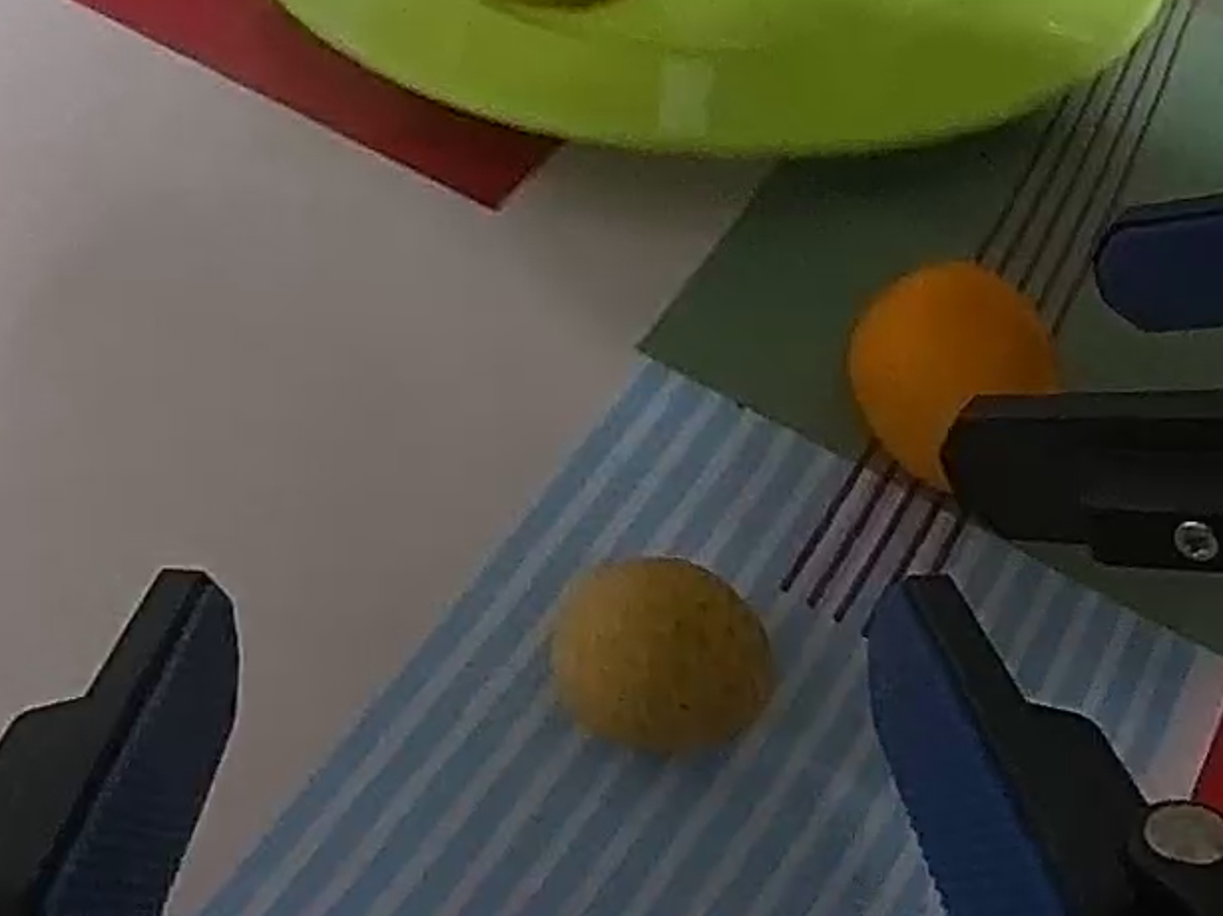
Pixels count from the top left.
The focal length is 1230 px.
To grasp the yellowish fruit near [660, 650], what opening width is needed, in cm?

2.8 cm

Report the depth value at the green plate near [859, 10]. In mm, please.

249 mm

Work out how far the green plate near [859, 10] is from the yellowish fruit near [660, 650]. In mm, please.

154 mm

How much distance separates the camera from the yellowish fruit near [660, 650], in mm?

146 mm

